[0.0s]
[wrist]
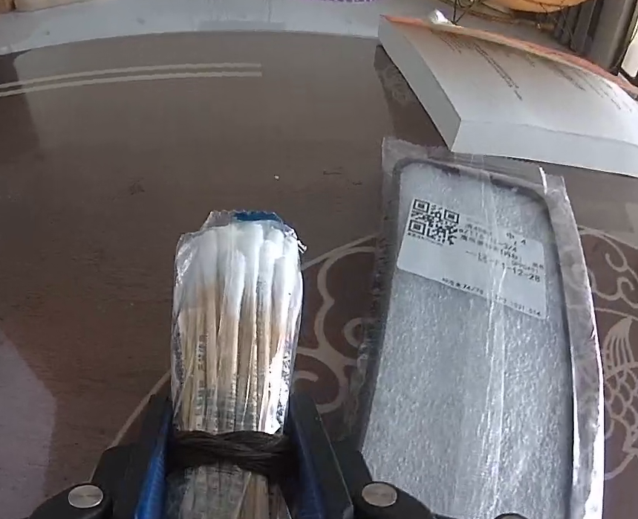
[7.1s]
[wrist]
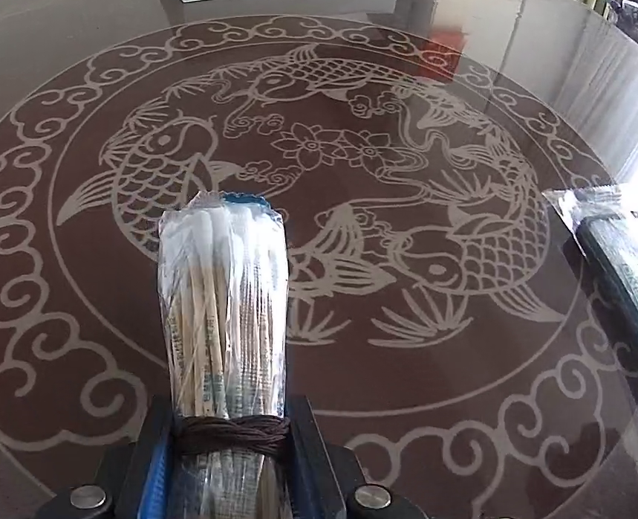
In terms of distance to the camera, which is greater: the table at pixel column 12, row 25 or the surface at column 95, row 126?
The table at pixel column 12, row 25.
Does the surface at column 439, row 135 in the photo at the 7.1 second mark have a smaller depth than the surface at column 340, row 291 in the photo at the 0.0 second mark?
Nope.
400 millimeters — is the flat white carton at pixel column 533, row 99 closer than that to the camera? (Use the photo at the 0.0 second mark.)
Yep.
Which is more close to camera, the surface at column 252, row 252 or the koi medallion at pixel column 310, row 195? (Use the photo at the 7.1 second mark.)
The surface at column 252, row 252.
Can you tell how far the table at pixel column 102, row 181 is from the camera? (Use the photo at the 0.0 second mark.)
183 millimeters.
